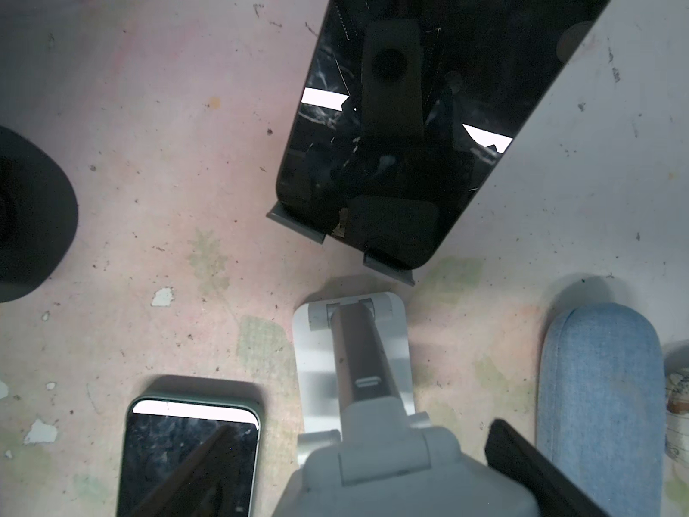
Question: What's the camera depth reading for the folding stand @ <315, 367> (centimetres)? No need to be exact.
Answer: The folding stand @ <315, 367> lies at roughly 17 centimeters from the camera.

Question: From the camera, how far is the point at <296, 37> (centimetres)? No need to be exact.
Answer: The range from the camera to the point at <296, 37> is 17 centimeters.

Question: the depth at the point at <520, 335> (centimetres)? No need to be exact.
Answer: The distance from the camera to the point at <520, 335> is 18 centimeters.

